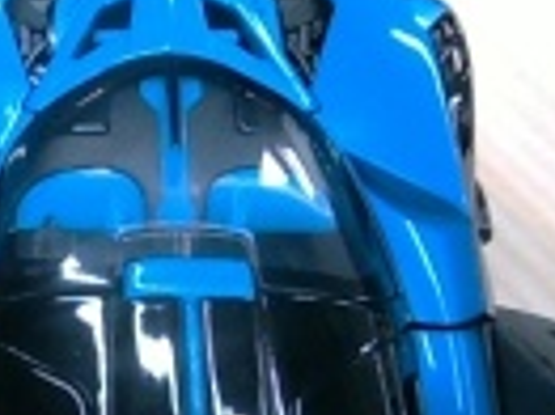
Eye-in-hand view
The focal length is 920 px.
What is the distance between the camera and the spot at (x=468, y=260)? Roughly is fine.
Approx. 9 cm

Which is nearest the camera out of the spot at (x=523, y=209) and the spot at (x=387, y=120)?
The spot at (x=387, y=120)

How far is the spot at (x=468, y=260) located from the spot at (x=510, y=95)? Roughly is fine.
Approx. 13 cm

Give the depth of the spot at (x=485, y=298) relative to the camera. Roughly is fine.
Approx. 9 cm

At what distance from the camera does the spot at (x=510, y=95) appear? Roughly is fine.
Approx. 21 cm

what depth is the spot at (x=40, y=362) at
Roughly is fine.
Approx. 8 cm

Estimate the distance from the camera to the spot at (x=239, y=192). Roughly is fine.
Approx. 9 cm

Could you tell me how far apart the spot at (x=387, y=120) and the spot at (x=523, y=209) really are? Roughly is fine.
Approx. 11 cm

